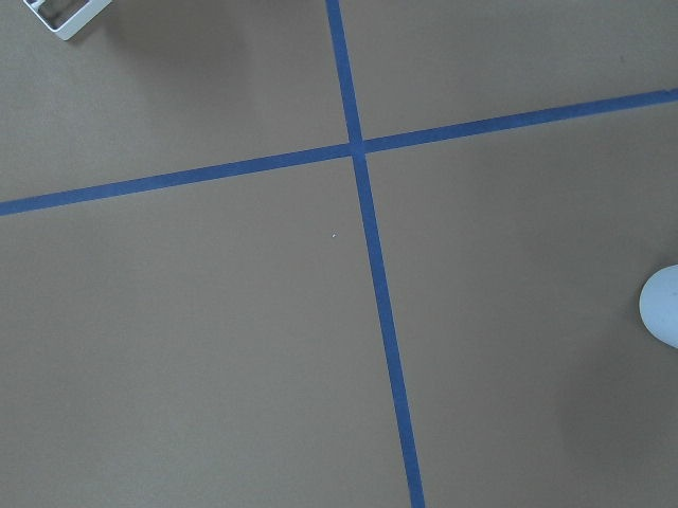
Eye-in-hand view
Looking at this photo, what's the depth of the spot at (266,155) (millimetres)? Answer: Close to 368 mm.
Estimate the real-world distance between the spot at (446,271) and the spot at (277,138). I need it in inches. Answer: They're about 6.3 in apart.
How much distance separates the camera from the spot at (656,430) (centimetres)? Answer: 35.8 cm, roughly.
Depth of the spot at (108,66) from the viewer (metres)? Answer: About 0.372 m from the camera.
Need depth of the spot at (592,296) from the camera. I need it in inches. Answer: The spot at (592,296) sits about 14.2 in away.
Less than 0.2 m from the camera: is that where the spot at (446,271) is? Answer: No.
